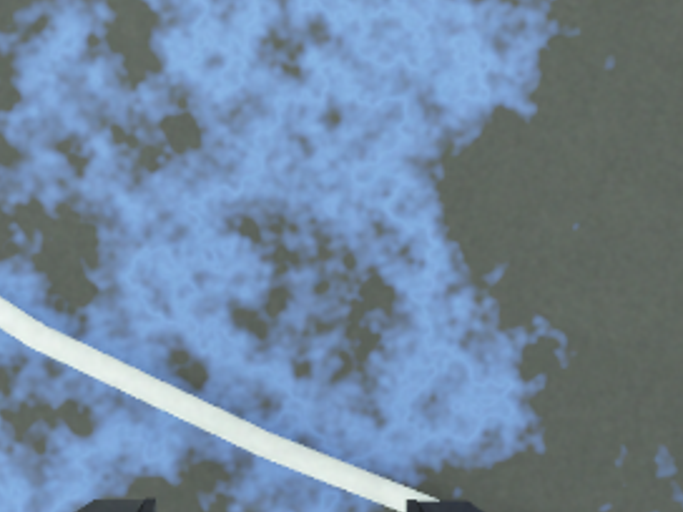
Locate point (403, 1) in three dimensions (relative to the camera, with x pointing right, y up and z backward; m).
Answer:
(0.011, 0.048, -0.144)

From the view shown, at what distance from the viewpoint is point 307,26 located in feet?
0.47

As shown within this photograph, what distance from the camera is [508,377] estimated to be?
6.26 inches

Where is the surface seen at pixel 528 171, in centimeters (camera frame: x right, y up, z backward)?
(3.6, 1.6, -15.2)

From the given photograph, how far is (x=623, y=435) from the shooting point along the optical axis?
16.3cm

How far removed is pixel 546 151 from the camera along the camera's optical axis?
0.499 feet

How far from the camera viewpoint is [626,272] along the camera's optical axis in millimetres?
158

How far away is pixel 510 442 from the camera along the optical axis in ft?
0.53

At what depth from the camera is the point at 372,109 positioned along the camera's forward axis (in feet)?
0.48

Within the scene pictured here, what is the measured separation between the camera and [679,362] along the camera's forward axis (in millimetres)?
162

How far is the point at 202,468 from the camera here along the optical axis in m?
0.16
